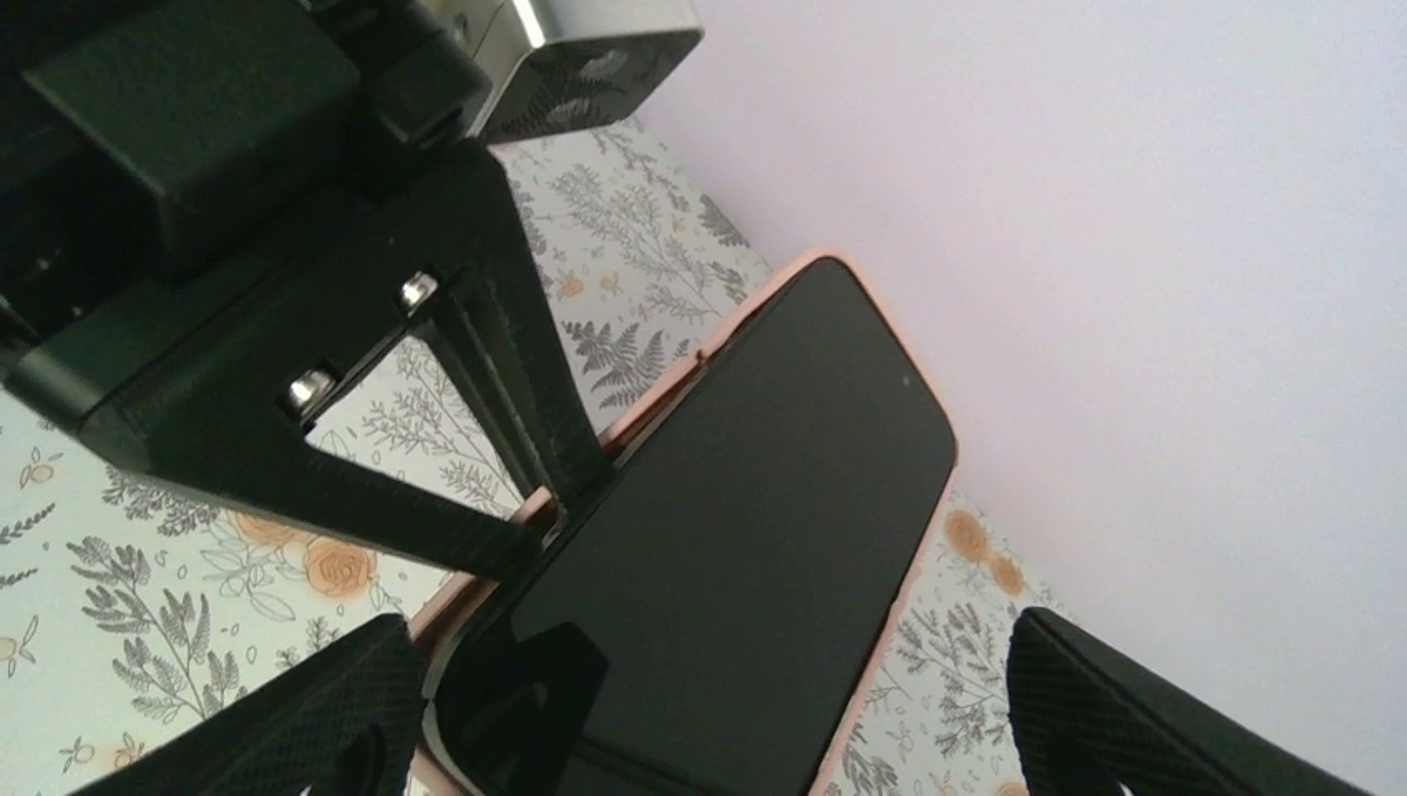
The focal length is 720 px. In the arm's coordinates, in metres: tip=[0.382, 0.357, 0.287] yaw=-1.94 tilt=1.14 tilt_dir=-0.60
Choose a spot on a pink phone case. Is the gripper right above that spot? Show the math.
Pink phone case: at (457, 601)
Spot straight below the gripper: (641, 707)
Gap right in the image ~ -0.033 m
Gap up in the image ~ 0.013 m
Image right, in the arm's axes = (cos(yaw), sin(yaw)) = (cos(-1.94), sin(-1.94)) = (-0.361, -0.933)
Image up, in the arm's axes = (-sin(yaw), cos(yaw)) = (0.933, -0.361)
Move = gap right * image right + gap up * image up = -0.033 * (-0.361, -0.933) + 0.013 * (0.933, -0.361) = (0.024, 0.026) m
Goal = tip + move = (0.382, 0.357) + (0.024, 0.026) = (0.406, 0.383) m
Distance to move = sqrt(0.024**2 + 0.026**2) = 0.035 m
Lined up (within 0.02 m)? 0.035 >= 0.02, so no
